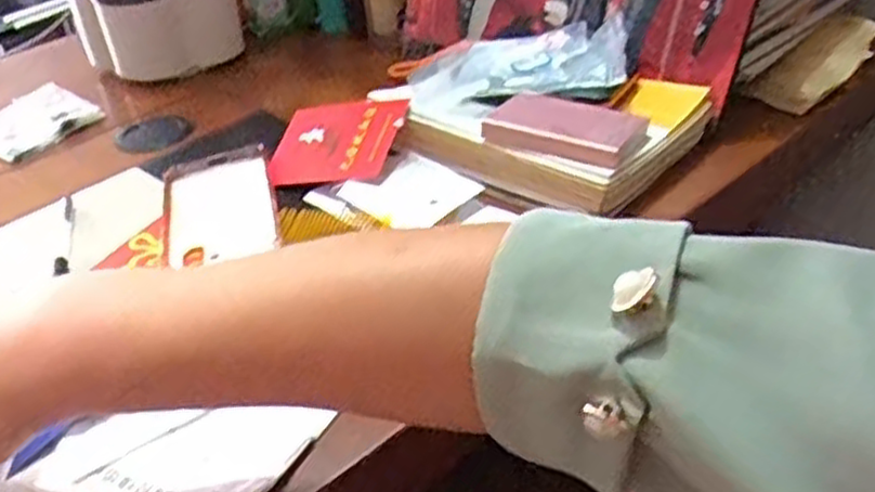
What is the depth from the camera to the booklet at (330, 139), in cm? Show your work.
Opposite edges: (273, 185), (408, 103)
Actual span across the line of sight ≈ 11.3 cm
Span in the image = √((408 - 273)² + (185 - 103)²) = 158 px
Focal length ≈ 800 px
Distance = focal length · actual span / span in the image = 800 · 11.3 / 158 = 57.2 cm
